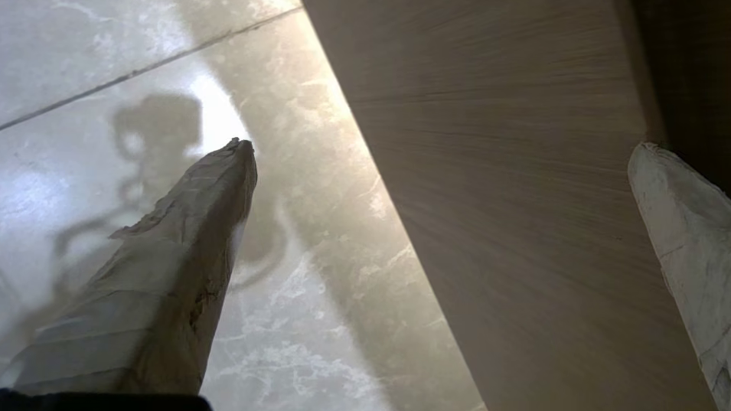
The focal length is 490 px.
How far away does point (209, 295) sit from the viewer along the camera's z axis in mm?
96

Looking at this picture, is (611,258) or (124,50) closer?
(611,258)

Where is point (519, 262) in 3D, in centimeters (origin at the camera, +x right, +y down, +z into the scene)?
(6.9, 2.6, 21.7)

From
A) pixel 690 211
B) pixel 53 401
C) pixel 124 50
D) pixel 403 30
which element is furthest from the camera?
pixel 124 50

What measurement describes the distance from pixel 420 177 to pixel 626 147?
0.164 meters

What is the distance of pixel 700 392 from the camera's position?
13.5 centimetres

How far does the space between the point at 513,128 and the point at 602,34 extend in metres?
0.052

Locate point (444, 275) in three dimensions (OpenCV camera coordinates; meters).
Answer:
(0.055, 0.049, 0.346)

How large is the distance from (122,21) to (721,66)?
534 mm

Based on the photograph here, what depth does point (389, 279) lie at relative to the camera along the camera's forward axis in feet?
2.065

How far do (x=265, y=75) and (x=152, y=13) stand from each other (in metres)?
0.123

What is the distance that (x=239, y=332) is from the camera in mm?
584

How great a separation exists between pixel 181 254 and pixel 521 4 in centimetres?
10.6

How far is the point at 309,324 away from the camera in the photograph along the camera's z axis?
0.607 m

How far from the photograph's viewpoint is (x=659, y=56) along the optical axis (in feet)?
0.346

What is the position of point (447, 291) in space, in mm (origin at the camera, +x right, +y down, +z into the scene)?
(60, 63, 358)

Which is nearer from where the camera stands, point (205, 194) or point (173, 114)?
point (205, 194)

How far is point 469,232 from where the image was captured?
0.257 meters

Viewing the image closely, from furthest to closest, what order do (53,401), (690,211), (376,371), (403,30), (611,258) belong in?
(376,371), (403,30), (611,258), (690,211), (53,401)

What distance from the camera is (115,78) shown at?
505 millimetres

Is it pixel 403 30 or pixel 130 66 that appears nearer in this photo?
pixel 403 30

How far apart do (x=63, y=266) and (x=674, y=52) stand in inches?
22.28

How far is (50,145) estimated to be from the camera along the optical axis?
49.9 cm
